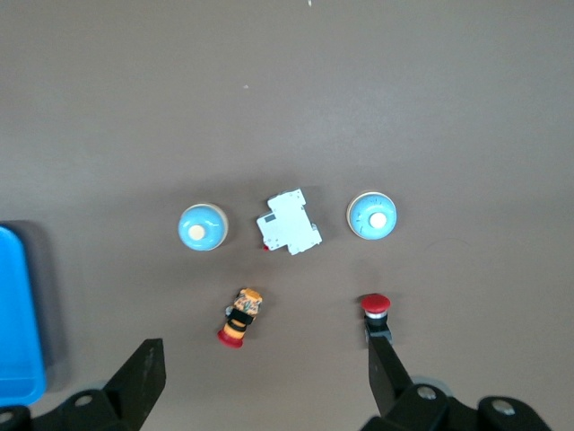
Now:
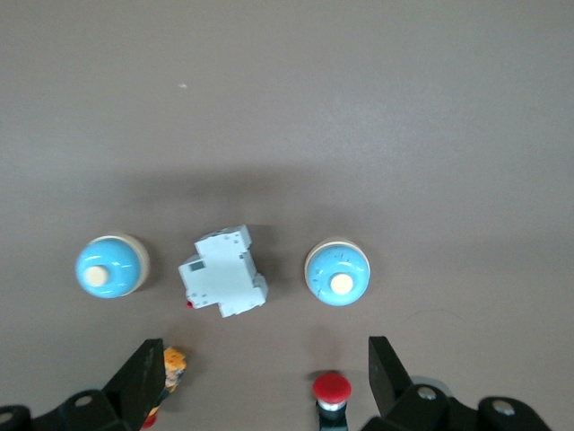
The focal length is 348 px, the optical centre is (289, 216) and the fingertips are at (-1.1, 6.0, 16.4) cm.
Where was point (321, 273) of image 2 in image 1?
[362, 214]
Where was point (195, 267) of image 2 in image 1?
[269, 219]
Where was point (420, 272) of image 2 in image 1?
[434, 210]
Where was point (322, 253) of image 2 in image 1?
[360, 201]
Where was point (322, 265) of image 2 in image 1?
[361, 210]
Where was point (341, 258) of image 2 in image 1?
[375, 202]
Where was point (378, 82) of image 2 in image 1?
[390, 70]
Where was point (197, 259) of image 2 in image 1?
[270, 213]
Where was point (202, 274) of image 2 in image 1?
[274, 224]
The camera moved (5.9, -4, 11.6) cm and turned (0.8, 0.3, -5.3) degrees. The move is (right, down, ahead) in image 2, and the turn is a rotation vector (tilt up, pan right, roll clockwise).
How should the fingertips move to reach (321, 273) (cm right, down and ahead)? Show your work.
Same point in image 1: (362, 214)
Lens distortion: small
Without the rotation = (362, 214) rotated by (-0.8, -0.3, 5.3) degrees = (360, 226)
Shift in y = 226 - 273 = -47 px
Pixels from centre = 226 - 216 = 10 px
Depth = (focal length × move down - pixels from centre × move ahead) / shift = (348 × (-4) - 10 × 11.6) / (-47) = (-1392 - 116) / (-47) = -1508 / (-47) = 32.1 cm
Right of the camera = (x - centre x) × depth / focal length = (321 - 289) × 32.1 / 348 = 3.0 cm
Down from the camera = (y - centre y) × depth / focal length = (273 - 216) × 32.1 / 348 = 5.3 cm
From the fingertips = (right, down, depth) - fingertips = (3.0, 5.3, 32.1) - (-1.1, 6.0, 16.4) = (4.1, -0.7, 15.7) cm
Between the fingers? no
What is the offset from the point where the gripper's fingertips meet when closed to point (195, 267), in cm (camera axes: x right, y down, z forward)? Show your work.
Same point in image 1: (269, 219)
Lens distortion: small
Without the rotation = (269, 219) rotated by (-0.8, -0.3, 5.3) degrees = (267, 222)
Shift in x = 267 - 195 = 72 px
Pixels from centre = 267 - 289 = -22 px
Depth = (focal length × move right - pixels from centre × move ahead) / shift = (348 × 5.9 - (-22) × 11.6) / 72 = (2053.2 - (-255.2)) / 72 = 2308.4 / 72 = 32.1 cm
Right of the camera = (x - centre x) × depth / focal length = (195 - 289) × 32.1 / 348 = -8.7 cm
Down from the camera = (y - centre y) × depth / focal length = (267 - 216) × 32.1 / 348 = 4.7 cm
From the fingertips = (right, down, depth) - fingertips = (-8.7, 4.7, 32.1) - (-1.1, 6.0, 16.4) = (-7.6, -1.3, 15.7) cm
Between the fingers? no
